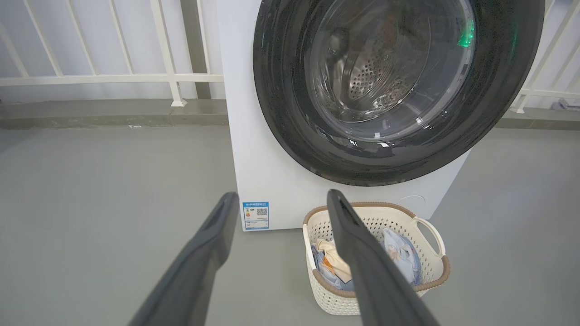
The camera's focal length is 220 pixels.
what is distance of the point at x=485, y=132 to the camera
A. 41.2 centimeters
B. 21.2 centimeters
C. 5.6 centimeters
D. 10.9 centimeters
A
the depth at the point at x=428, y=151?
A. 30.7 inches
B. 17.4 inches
B
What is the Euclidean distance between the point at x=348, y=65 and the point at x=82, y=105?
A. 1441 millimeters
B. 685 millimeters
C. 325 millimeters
A
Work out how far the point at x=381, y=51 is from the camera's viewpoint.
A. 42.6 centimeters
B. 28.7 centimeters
A
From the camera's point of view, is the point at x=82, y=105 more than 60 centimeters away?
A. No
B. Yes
B
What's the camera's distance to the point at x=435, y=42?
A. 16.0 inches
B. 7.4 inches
A
